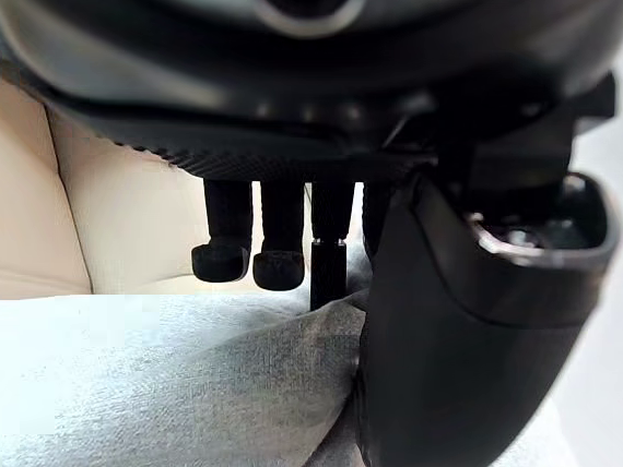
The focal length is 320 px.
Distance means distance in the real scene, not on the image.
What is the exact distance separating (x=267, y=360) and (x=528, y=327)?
0.063 m

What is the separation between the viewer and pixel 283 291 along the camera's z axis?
12.7cm

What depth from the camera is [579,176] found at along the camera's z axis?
62 mm

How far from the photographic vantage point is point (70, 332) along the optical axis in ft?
0.367

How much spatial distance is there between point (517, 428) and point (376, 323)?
0.034 metres

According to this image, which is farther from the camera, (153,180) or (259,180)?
(153,180)

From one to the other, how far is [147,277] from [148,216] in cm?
10.1

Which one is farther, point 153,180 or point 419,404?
point 153,180

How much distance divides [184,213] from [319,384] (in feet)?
1.746

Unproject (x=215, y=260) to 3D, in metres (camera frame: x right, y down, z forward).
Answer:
(-0.034, 0.010, 0.115)

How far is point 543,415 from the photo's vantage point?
10.9cm

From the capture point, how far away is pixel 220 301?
124 mm

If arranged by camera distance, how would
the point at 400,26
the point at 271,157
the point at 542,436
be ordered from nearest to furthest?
the point at 400,26 → the point at 271,157 → the point at 542,436

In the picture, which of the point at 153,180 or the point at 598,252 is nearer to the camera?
the point at 598,252

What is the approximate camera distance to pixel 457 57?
0.047 metres

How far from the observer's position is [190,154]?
7.1cm

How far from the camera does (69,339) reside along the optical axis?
11.0 centimetres

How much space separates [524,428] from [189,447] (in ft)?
0.266

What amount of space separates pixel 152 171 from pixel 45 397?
0.528 m

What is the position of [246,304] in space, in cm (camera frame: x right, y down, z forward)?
(-2.4, 2.7, 12.0)

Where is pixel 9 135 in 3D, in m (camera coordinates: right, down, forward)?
(-0.385, -0.124, 0.423)

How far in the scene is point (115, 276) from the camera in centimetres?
51.2

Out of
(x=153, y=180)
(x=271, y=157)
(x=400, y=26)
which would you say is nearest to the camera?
(x=400, y=26)
